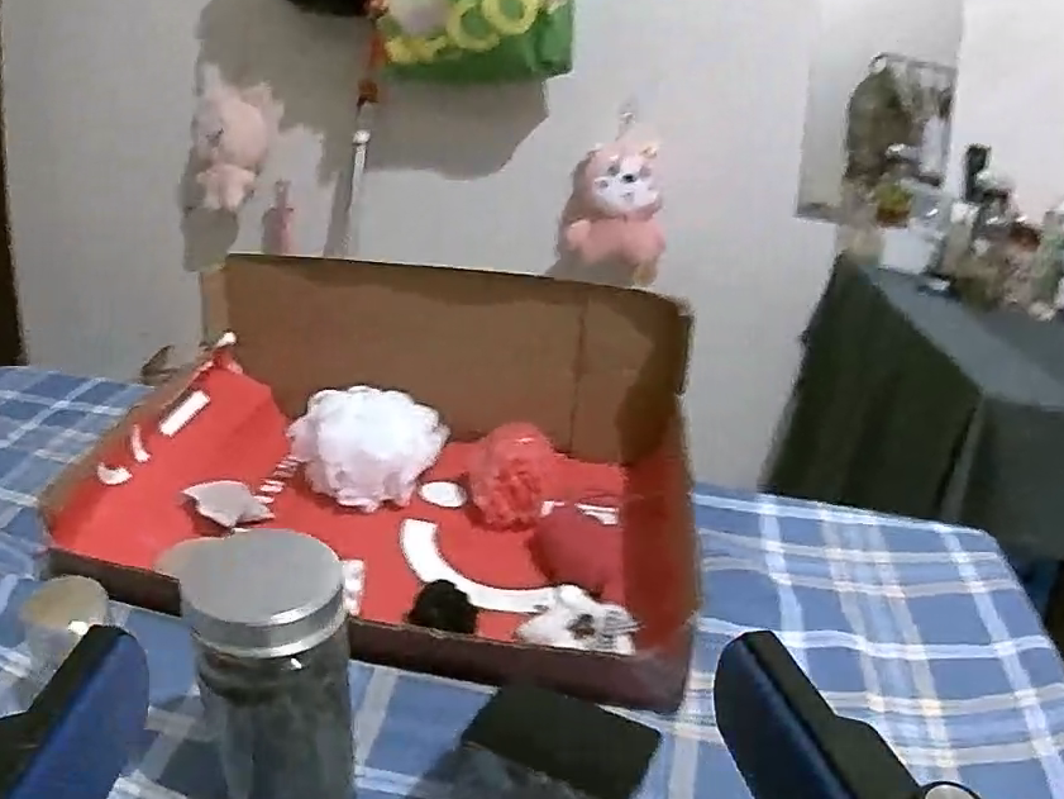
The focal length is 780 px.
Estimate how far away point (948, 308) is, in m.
0.999
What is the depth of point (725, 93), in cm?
124.0
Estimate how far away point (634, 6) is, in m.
1.215
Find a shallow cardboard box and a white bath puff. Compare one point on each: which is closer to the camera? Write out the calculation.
Shallow cardboard box: pixel (583, 362), depth ≈ 56.4 cm
White bath puff: pixel (366, 447), depth ≈ 50.1 cm
Compare the depths: 50.1 < 56.4
Closer: white bath puff
